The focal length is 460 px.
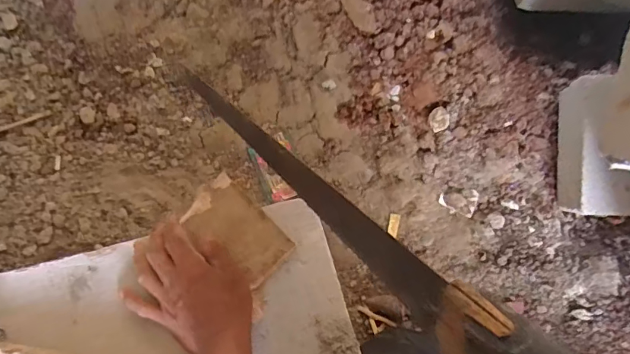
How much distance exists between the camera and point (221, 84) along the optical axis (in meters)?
0.813

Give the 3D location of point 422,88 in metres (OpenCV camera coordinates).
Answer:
(0.175, -0.144, 0.745)

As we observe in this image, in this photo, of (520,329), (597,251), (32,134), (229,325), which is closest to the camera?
(520,329)

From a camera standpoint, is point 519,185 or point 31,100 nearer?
point 519,185

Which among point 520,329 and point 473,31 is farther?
point 473,31

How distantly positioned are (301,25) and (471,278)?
49.8 cm

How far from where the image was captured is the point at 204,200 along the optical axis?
0.489m

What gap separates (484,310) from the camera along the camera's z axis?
0.287m

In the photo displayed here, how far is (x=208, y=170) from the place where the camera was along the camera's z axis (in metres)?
0.755

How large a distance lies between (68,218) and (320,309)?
47.9 centimetres

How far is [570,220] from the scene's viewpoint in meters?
0.693

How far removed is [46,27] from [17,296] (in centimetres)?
60.7

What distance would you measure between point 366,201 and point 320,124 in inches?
6.00

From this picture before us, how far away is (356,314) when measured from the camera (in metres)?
0.667

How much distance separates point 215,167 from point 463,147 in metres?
0.401

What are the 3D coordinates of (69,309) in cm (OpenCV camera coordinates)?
(-23.9, 12.9, 44.5)

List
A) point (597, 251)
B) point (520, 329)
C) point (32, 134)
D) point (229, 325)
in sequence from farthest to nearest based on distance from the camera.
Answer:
point (32, 134) → point (597, 251) → point (229, 325) → point (520, 329)

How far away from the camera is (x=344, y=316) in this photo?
0.451 meters

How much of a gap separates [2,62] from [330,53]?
59.6cm

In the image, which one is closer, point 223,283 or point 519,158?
point 223,283

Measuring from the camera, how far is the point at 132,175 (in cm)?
75.3

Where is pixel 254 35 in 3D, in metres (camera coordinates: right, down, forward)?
(-0.110, -0.256, 0.830)

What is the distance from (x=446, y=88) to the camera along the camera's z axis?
734 mm
